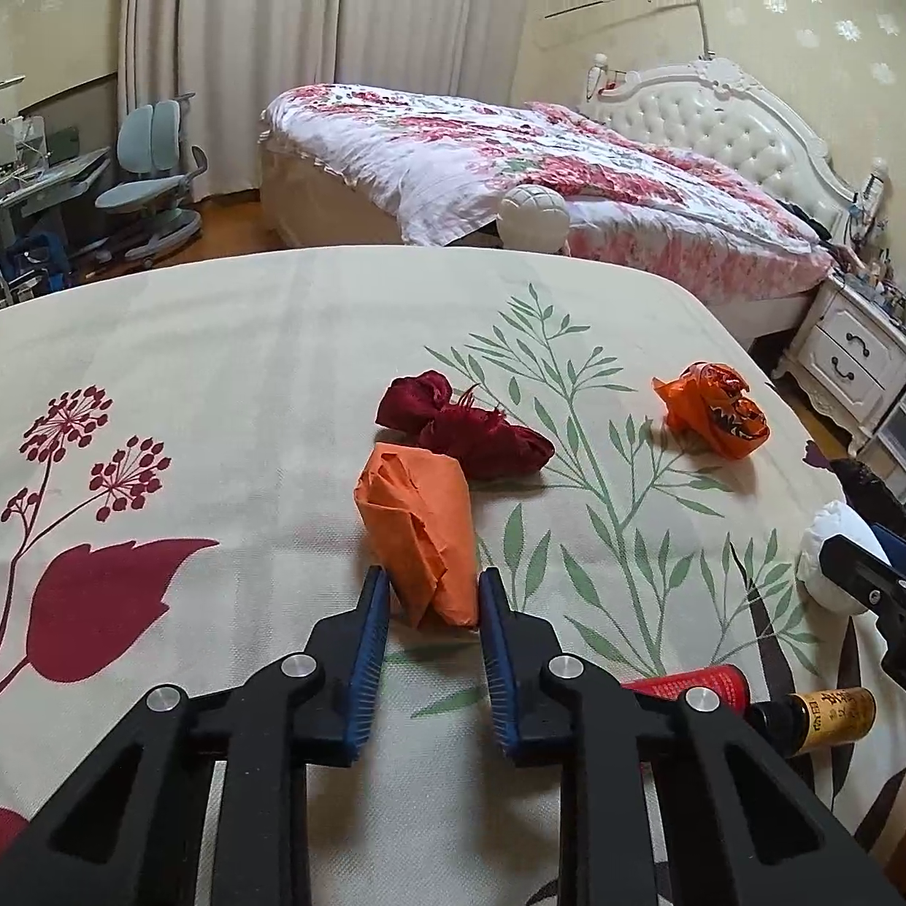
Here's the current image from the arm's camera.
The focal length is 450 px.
Splitting the picture with one vertical line so the red cylinder at (727, 680) and the orange wrapper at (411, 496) land on different sides, which side gets the red cylinder at (727, 680): right or left? -> right
Spin the picture half a turn in its own plane. Which side of the red cylinder at (727, 680) is the orange wrapper on then, right or left? -> right
A horizontal line sweeps down the photo from the top edge. Which of the red cylinder at (727, 680) or the orange wrapper does it touch first? -> the orange wrapper
